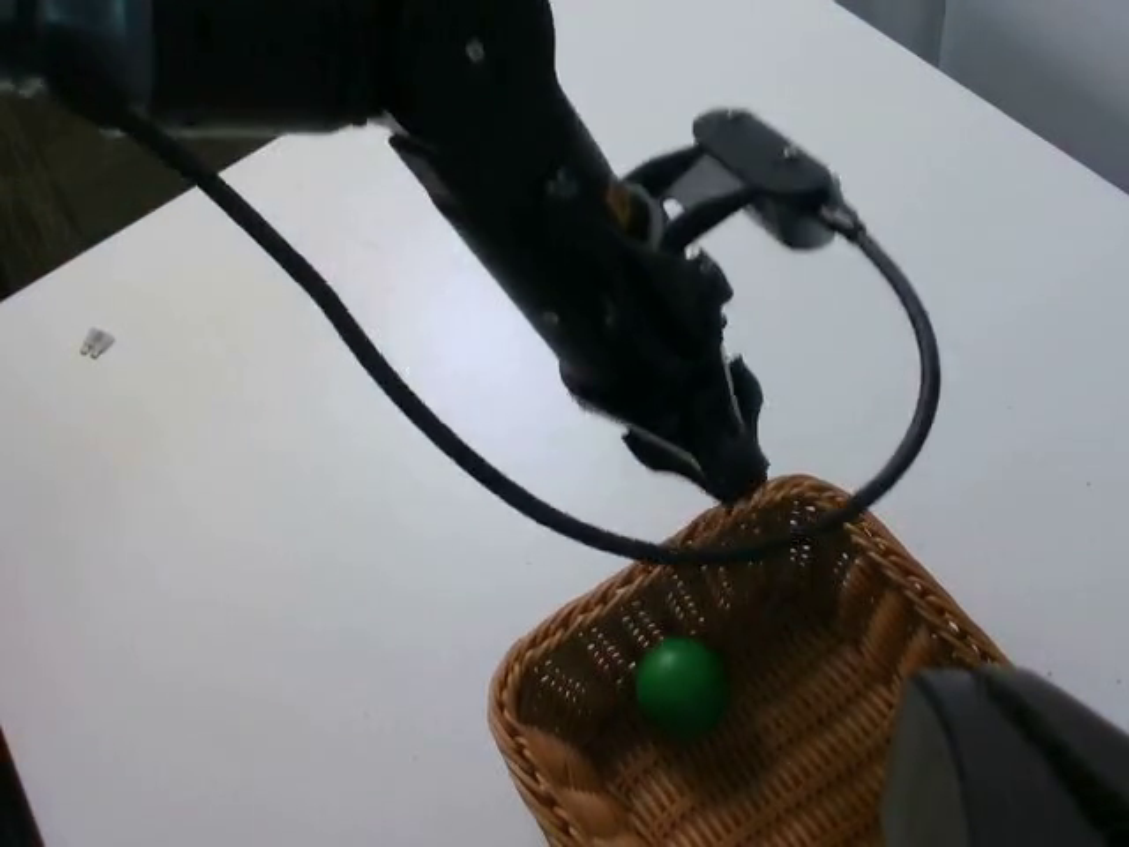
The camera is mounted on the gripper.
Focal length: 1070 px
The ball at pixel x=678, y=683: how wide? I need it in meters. Around 0.044 meters, I'd say.
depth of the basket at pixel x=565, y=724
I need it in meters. Looks like 0.505 meters.
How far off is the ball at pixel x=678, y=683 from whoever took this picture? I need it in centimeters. It's about 50.0 centimeters away.
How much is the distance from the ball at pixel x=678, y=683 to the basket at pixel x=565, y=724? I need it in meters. I'd say 0.056 meters.
